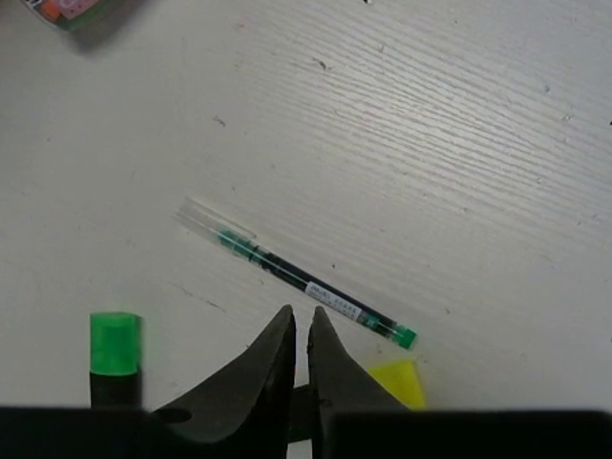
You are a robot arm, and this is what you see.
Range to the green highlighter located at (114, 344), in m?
approximately 0.287 m

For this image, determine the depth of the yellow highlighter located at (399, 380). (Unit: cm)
approximately 25.0 cm

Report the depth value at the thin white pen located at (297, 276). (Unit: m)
approximately 0.275 m

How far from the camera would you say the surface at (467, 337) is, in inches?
approximately 9.9 in

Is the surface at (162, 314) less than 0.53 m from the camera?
yes

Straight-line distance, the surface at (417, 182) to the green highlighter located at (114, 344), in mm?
approximately 181 mm

